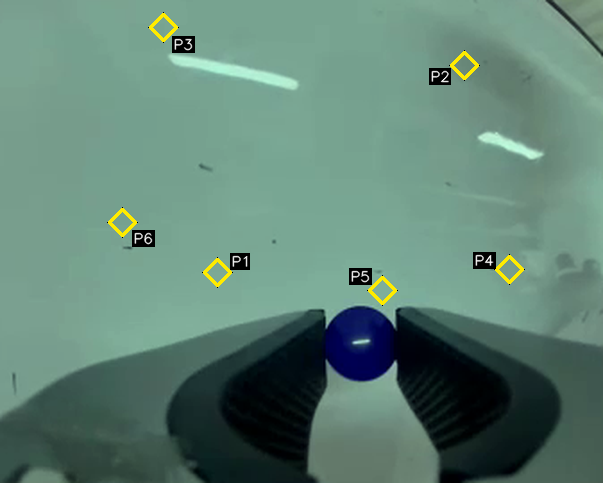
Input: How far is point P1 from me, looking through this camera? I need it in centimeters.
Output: 17.8 centimeters
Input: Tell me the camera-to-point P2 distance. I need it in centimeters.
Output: 20.5 centimeters
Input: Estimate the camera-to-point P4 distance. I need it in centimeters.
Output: 22.9 centimeters
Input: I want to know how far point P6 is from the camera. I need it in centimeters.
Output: 16.4 centimeters
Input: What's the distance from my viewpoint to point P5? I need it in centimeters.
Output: 20.2 centimeters
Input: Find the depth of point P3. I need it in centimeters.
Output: 15.4 centimeters
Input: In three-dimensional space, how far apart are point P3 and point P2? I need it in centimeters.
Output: 28.4 centimeters
